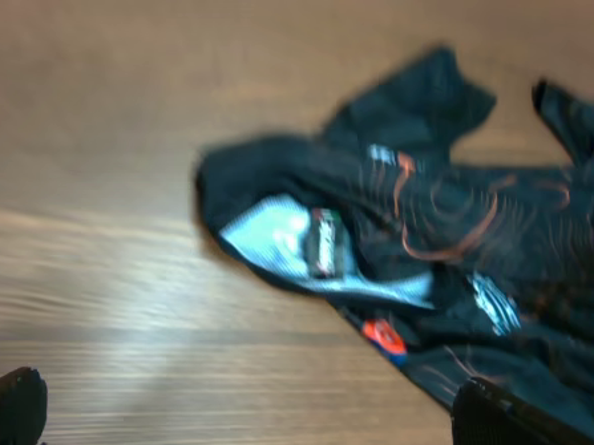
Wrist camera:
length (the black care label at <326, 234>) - 5.1 cm.
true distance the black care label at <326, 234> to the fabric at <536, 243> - 21.7 cm.
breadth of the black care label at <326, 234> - 3.0 cm.
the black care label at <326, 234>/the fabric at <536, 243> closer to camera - The black care label.
